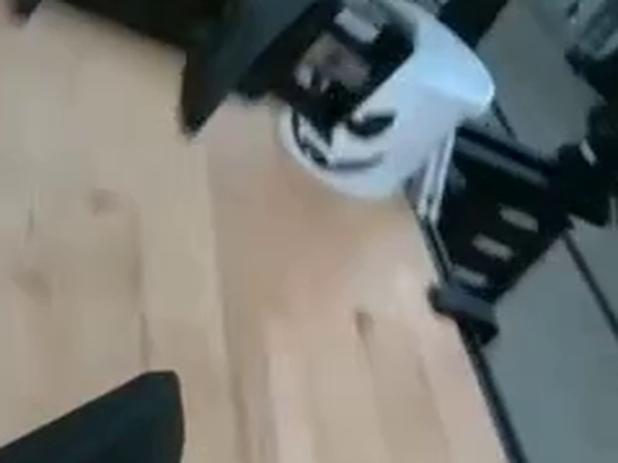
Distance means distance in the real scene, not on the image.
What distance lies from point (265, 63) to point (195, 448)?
198mm

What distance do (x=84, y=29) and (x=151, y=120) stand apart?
3.97 inches

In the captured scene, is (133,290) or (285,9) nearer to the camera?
(285,9)

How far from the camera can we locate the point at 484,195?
2.691 feet

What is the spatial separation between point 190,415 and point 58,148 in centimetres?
19.3

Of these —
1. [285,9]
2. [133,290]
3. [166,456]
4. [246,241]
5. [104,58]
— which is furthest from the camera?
[104,58]

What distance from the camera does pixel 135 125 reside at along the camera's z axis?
56.9 centimetres

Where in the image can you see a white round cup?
(386, 107)

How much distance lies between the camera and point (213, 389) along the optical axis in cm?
42.3

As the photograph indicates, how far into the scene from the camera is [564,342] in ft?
8.27

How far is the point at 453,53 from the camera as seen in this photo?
2.197 feet

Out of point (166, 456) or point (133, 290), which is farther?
point (133, 290)

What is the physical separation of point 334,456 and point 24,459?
36.4cm

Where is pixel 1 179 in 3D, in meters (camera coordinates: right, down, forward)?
(-0.163, -0.027, 0.462)

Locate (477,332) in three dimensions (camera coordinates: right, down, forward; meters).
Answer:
(0.122, 0.073, 0.596)

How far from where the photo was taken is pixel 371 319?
1.769 ft

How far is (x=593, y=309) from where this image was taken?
9.188 ft

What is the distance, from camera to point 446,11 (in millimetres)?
702
